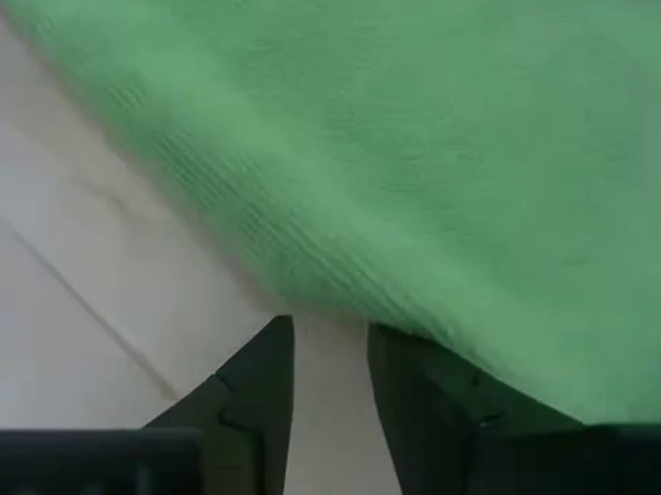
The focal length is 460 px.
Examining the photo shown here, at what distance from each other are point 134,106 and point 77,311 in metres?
0.060

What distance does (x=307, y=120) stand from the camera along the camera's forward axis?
0.128 m

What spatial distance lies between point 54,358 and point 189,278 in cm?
4.4

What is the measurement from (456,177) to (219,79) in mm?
71

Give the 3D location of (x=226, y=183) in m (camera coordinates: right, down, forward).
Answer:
(-0.028, -0.017, 0.119)

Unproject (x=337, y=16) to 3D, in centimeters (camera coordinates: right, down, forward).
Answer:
(0.2, -6.6, 13.3)

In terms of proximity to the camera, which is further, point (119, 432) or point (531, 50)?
point (531, 50)

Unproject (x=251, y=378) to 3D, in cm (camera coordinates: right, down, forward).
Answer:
(-1.2, 2.0, 7.0)

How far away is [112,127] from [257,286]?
6.3cm

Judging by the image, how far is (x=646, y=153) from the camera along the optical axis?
0.134 m

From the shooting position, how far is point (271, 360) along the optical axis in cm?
7.8

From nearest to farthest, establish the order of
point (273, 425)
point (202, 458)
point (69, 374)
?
1. point (202, 458)
2. point (273, 425)
3. point (69, 374)

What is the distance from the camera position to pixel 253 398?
0.212 ft

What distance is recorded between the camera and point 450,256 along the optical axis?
12.4 centimetres

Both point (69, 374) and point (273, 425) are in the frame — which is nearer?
point (273, 425)

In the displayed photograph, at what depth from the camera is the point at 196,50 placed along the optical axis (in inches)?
5.07

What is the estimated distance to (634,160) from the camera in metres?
0.134

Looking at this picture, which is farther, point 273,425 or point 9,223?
point 9,223

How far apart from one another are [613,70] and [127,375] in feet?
0.523

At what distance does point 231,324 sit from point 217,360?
1.1 centimetres

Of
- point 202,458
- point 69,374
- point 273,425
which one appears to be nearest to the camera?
point 202,458

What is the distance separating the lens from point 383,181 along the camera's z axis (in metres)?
0.126

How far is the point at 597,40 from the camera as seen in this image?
13.6cm
